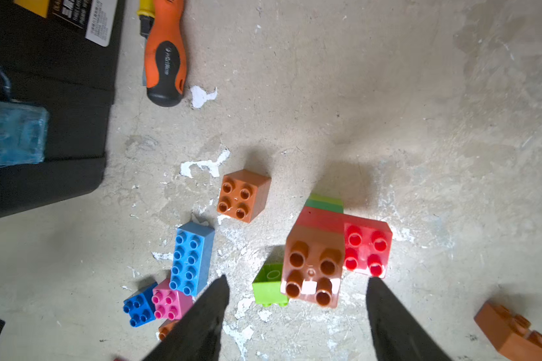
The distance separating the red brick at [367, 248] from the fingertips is 7.1 cm.
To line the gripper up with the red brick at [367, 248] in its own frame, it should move 4.8 cm to the right and 2.4 cm down.
